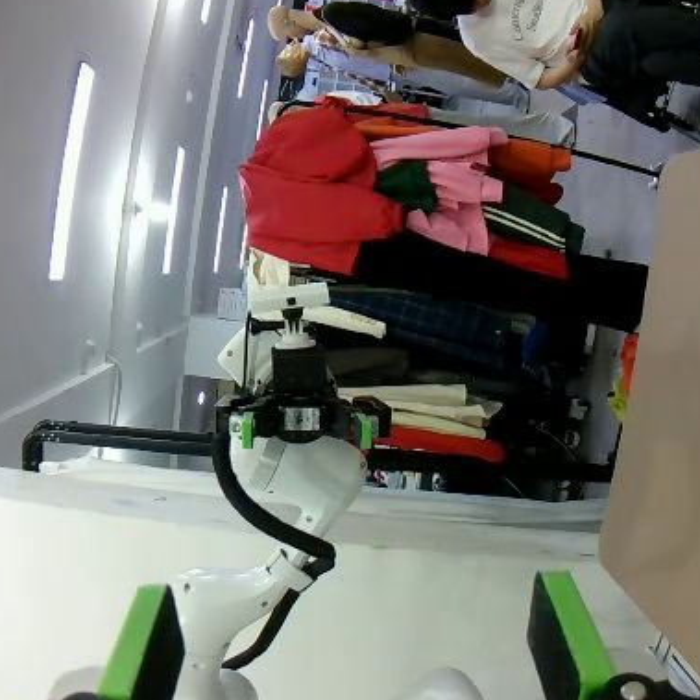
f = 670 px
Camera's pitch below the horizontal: 4 degrees
